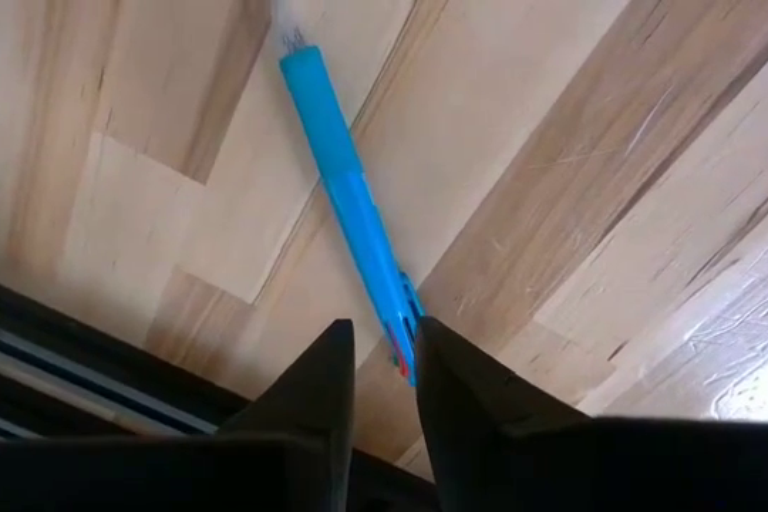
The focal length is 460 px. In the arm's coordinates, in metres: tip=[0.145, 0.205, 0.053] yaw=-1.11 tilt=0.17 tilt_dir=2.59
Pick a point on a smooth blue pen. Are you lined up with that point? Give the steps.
Smooth blue pen: at (347, 199)
Spot straight below the gripper: (393, 239)
Error right in the image ≈ -0.016 m
Error up in the image ≈ 0.016 m
Image right, in the arm's axes = (cos(yaw), sin(yaw)) = (cos(-1.11), sin(-1.11)) = (0.445, -0.896)
Image up, in the arm's axes = (-sin(yaw), cos(yaw)) = (0.896, 0.445)
Move = error right * image right + error up * image up = -0.016 * (0.445, -0.896) + 0.016 * (0.896, 0.445) = (0.007, 0.021) m
New position = tip + move = (0.145, 0.205) + (0.007, 0.021) = (0.152, 0.226) m
Length of the move = sqrt(0.007^2 + 0.021^2) = 0.022 m
Lined up (within 0.02 m)? 0.022 >= 0.02, so no
